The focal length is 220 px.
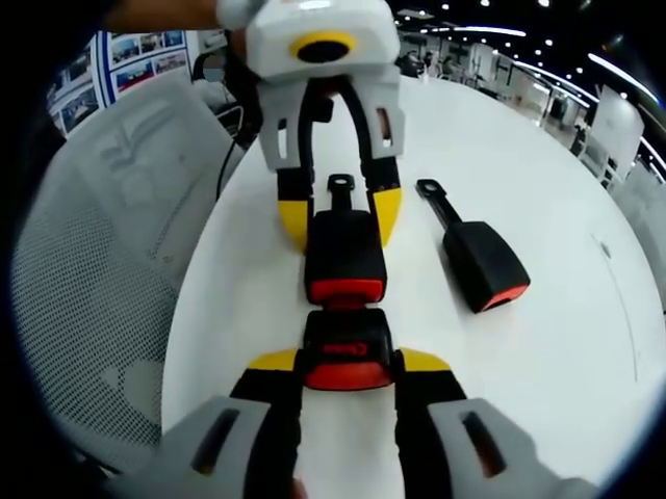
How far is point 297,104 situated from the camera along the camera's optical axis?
0.367ft

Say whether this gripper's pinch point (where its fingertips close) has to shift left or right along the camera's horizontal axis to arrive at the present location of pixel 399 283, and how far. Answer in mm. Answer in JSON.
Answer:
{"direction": "right", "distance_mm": 39}

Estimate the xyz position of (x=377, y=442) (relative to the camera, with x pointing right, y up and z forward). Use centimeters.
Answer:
(2.1, -10.8, 9.2)

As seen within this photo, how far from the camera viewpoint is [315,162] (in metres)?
0.259

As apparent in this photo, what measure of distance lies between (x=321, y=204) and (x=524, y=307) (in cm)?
21.2

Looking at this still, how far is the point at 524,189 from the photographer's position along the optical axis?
237 millimetres

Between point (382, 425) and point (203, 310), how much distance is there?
0.490 feet

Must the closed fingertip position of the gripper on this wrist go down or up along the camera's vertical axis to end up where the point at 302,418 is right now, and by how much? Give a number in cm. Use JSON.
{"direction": "down", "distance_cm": 3.4}

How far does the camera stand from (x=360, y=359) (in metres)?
0.101

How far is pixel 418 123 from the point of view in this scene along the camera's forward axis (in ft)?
1.180

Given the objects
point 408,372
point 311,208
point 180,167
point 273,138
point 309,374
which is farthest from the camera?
point 180,167

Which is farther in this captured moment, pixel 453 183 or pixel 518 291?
pixel 453 183

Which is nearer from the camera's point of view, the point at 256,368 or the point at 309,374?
the point at 256,368

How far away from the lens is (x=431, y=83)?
31.70 inches

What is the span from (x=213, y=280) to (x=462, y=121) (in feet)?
1.921

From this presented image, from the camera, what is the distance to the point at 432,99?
53.1 cm

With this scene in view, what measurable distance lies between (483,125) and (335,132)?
415mm

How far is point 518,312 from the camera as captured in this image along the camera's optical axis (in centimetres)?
13.3

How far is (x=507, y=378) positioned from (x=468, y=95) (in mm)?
1209

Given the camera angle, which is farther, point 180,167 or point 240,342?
point 180,167

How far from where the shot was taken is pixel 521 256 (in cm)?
16.5

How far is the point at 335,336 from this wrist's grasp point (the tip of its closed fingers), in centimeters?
2.6

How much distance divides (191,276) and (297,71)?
0.178 metres

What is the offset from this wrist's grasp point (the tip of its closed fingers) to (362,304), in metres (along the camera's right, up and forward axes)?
(0.010, 0.032, 0.004)

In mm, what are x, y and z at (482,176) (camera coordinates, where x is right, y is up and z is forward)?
(198, 110, 246)

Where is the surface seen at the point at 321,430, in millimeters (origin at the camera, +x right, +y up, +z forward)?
(-11, -102, 98)

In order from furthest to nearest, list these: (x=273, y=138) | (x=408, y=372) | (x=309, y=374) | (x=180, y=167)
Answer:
(x=180, y=167)
(x=273, y=138)
(x=309, y=374)
(x=408, y=372)
